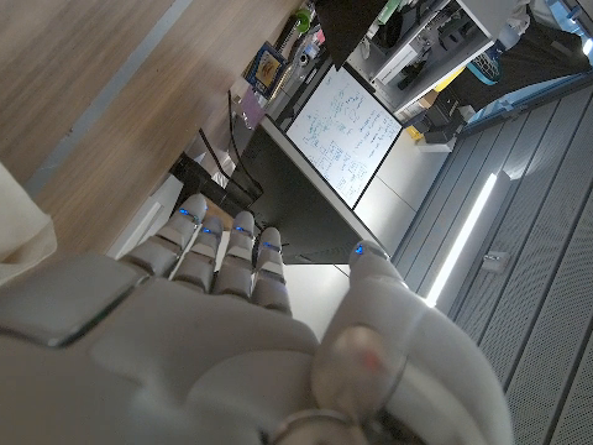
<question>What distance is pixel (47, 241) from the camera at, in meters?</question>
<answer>0.171 meters</answer>
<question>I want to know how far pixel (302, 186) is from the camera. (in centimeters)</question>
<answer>56.9 centimeters</answer>
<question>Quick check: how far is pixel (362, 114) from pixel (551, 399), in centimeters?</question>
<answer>200.9 centimeters</answer>
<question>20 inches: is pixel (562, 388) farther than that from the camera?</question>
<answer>yes</answer>
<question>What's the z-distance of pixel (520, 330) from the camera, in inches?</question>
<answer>53.8 inches</answer>
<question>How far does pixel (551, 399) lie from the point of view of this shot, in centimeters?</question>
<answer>113.4 centimeters</answer>
